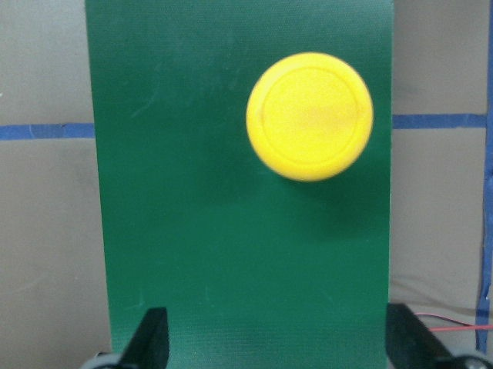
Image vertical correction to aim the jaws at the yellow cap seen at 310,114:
up
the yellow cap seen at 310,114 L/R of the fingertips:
right
